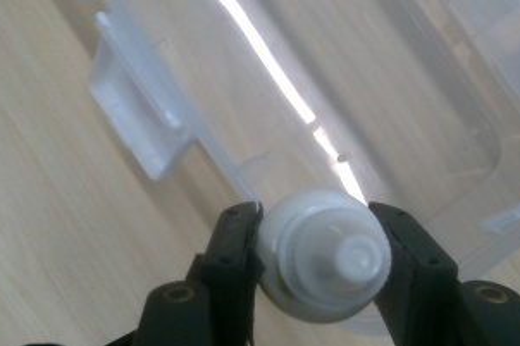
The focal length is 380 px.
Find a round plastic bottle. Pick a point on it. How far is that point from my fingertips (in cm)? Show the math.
Where the fingertips would meet: pixel (306, 228), depth ≈ 11.2 cm
Round plastic bottle: pixel (322, 255), depth ≈ 7.8 cm
Ahead = object depth − fingertip depth = 7.8 − 11.2 = -3.4 cm
Right of the fingertips ≈ 0.1 cm
Down from the fingertips ≈ 0.4 cm
Straight-line distance = √(ahead² + right² + down²) = √((-3.4)² + 0.1² + 0.4²) = 3.4 cm
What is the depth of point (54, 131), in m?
0.255
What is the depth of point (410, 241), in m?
0.084
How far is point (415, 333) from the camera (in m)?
0.077
